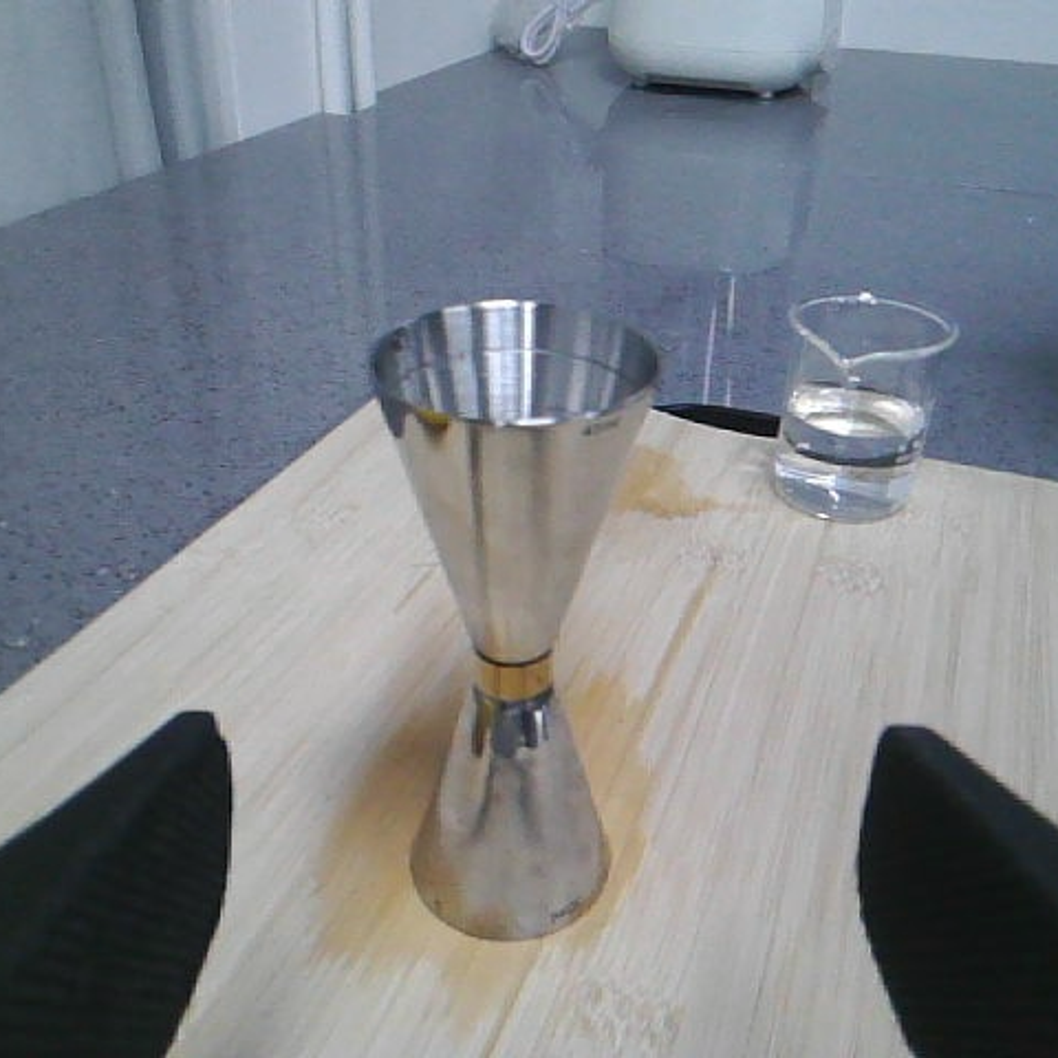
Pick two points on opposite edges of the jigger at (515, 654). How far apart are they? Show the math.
Actual span ≈ 12.3 cm
Endpoints: (515, 300), (515, 940)
Apparent span = 940 − 300 = 640 px
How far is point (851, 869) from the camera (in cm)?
22.9
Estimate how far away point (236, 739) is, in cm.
25.7
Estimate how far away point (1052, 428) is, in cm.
44.9
